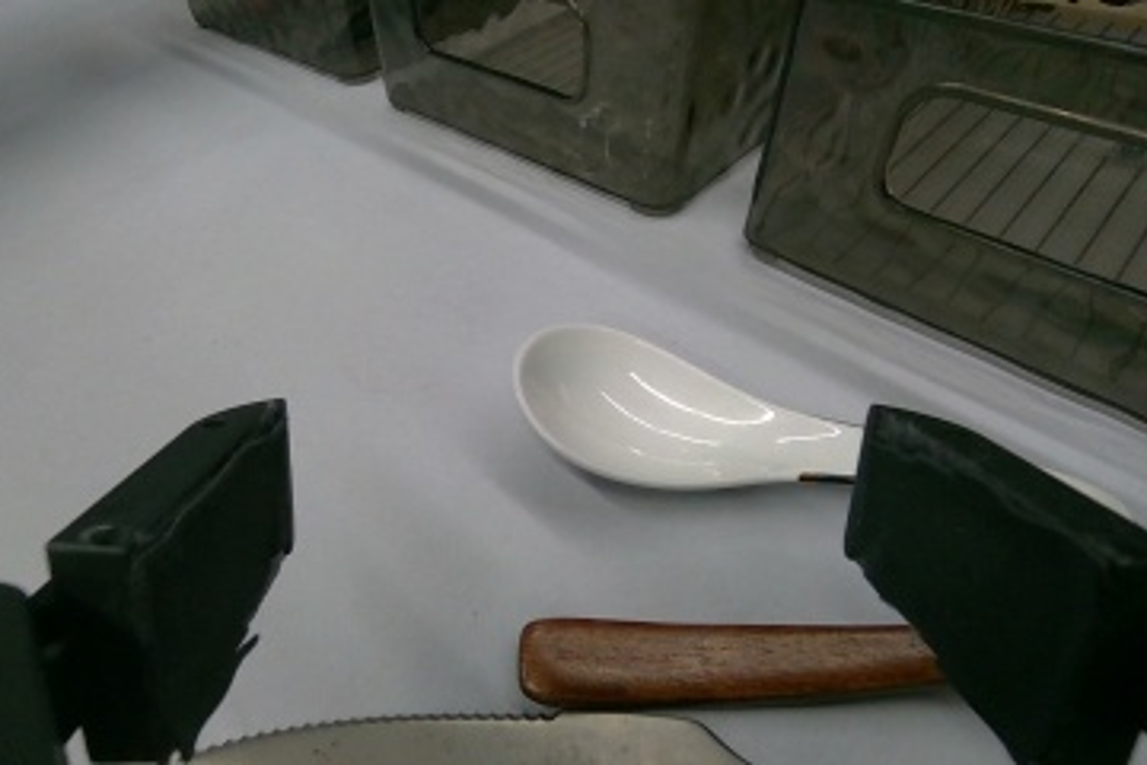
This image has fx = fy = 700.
length estimate for the white ceramic spoon (mm): 68
the white ceramic spoon camera depth (mm): 166
camera depth of the wooden handle (mm): 130
